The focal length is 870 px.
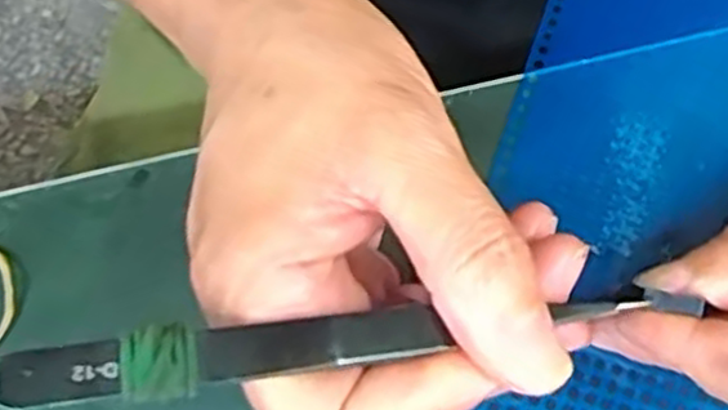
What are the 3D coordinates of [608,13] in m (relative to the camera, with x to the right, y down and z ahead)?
(0.074, -0.058, 0.253)

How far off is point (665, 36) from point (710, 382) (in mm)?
110

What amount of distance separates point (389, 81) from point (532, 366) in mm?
67

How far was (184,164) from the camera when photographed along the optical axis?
260mm

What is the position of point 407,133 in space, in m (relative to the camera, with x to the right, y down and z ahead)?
(0.009, -0.015, 0.182)

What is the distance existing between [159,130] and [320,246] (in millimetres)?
293

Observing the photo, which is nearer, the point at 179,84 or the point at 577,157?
the point at 577,157

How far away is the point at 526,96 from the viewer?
0.249 m

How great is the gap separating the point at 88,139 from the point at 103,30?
2.289 ft

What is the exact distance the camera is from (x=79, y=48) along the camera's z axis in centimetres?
113.6

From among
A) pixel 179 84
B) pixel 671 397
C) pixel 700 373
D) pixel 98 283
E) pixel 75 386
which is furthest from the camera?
pixel 179 84

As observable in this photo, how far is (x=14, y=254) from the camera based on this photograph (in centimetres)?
26.1

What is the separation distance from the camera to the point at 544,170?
0.804 ft

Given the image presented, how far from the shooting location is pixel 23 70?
3.740 feet

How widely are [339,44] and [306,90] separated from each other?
0.014 meters

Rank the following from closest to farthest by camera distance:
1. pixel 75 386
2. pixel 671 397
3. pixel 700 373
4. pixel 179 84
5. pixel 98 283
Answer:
pixel 75 386 < pixel 700 373 < pixel 671 397 < pixel 98 283 < pixel 179 84

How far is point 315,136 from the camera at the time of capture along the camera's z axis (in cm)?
18.5

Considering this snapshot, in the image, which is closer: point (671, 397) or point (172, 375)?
point (172, 375)

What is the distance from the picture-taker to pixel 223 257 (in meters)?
0.179

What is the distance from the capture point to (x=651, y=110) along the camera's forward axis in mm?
245

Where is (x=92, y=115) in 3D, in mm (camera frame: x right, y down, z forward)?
(-141, -48, 490)

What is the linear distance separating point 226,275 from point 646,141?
0.130 meters
